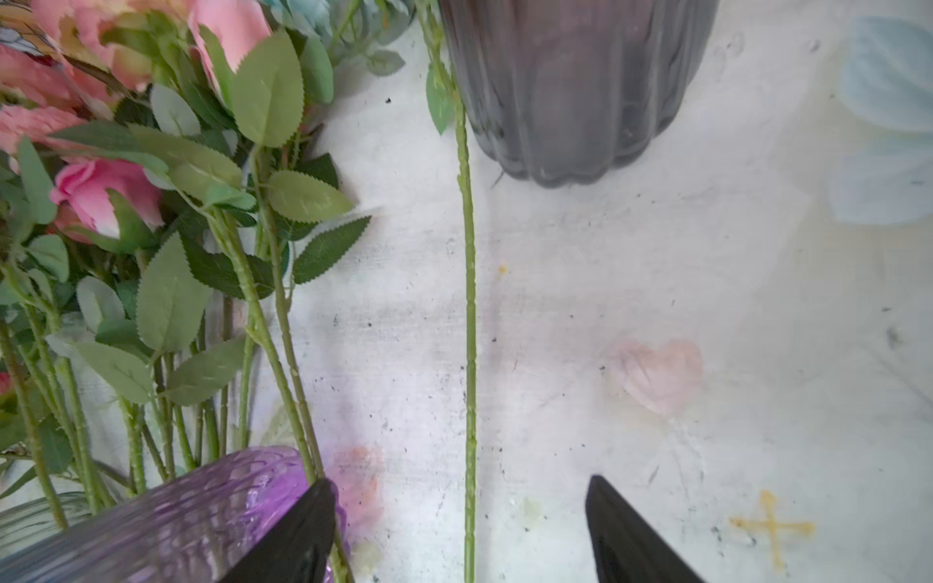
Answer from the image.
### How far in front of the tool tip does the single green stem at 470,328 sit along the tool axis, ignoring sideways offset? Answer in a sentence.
Only counting the approach direction, the single green stem at 470,328 is forward of the fingertip plane by 9.0 centimeters.

